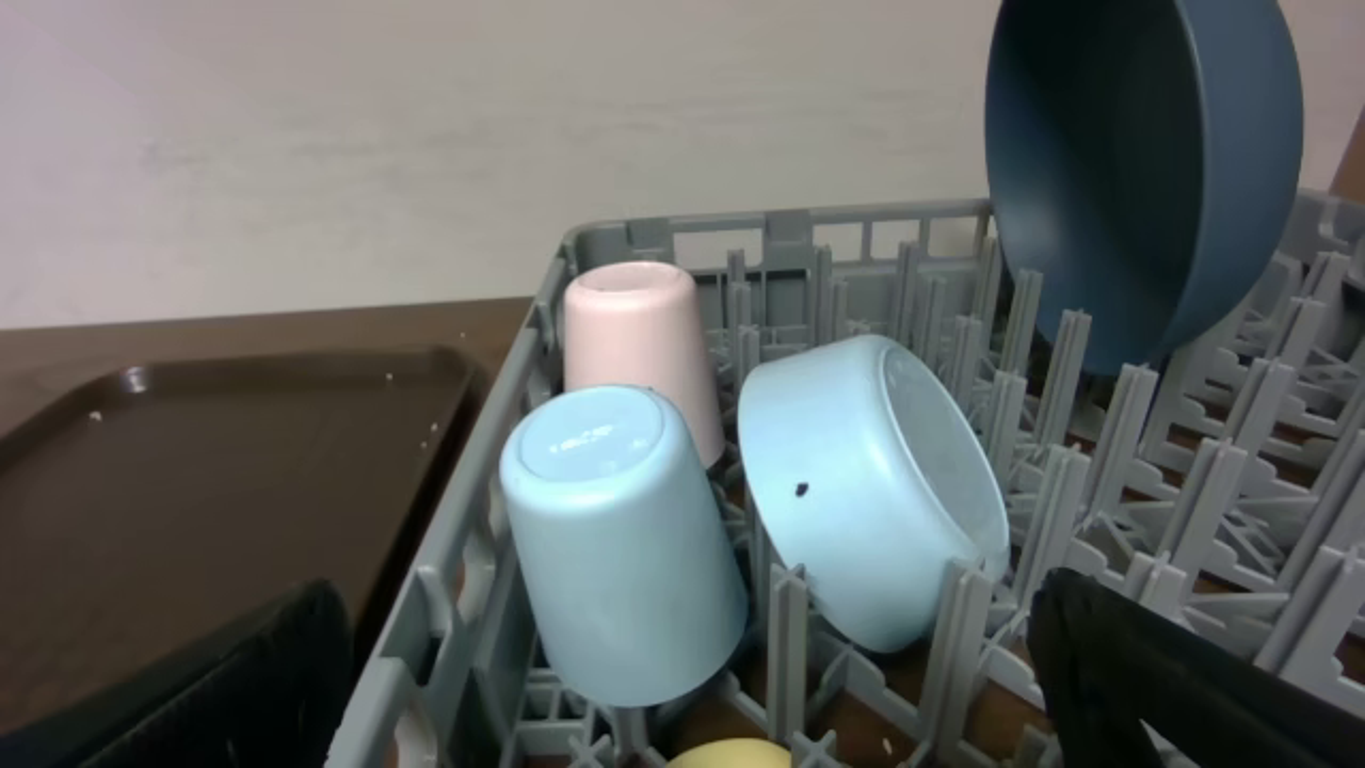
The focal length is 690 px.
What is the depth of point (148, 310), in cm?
62.9
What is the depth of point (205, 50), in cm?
52.2
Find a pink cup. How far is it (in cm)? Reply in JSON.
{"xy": [632, 312], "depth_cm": 27.7}
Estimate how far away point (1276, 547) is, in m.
0.294
